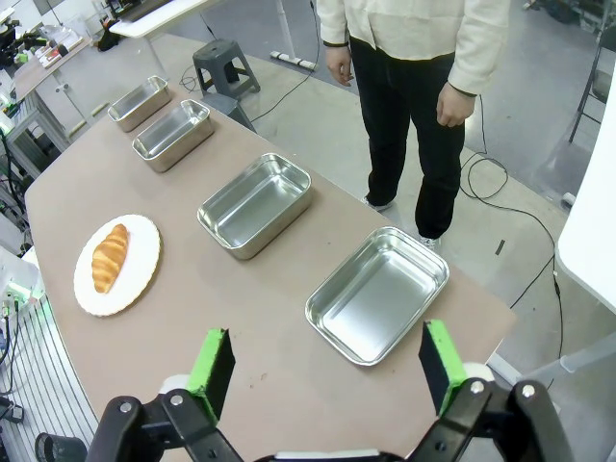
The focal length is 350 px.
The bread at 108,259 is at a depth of 58.0 cm.
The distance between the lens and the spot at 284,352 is 48.0 cm.
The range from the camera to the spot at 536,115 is 181.3 cm.
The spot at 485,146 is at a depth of 174.2 cm.
